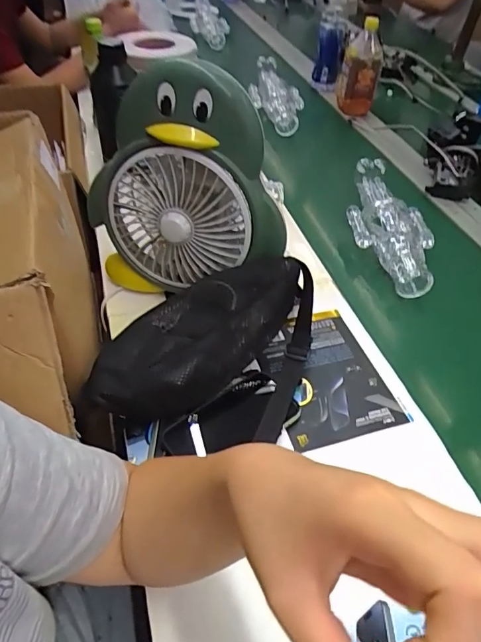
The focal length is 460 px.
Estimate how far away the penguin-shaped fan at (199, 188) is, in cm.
57.6
